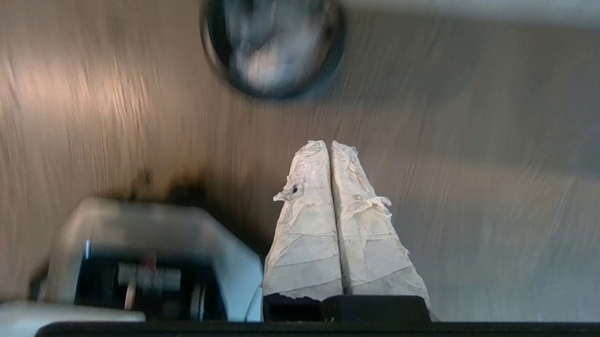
Query: Estimate the distance between the camera and the spot at x=575, y=209. Give it in m.
Result: 0.794 meters
Query: distance between the steel bin located at x=273, y=44 and the spot at x=575, y=209 (m)?
Result: 0.894 meters
Query: How far away from the viewer does the steel bin located at x=273, y=44 sit (m)?
Result: 0.475 meters
Query: I want to know how far the spot at x=163, y=60 is from the camera. Give it in m.
Result: 0.798 meters
Query: Along the viewing direction, how far away is the spot at x=255, y=196 (m)?
Result: 0.833 meters
Query: From the camera, how far is the spot at x=33, y=15 (m)?
Result: 0.803 meters
Query: Camera-to-spot at x=150, y=32 range (m)?
Result: 0.791 meters
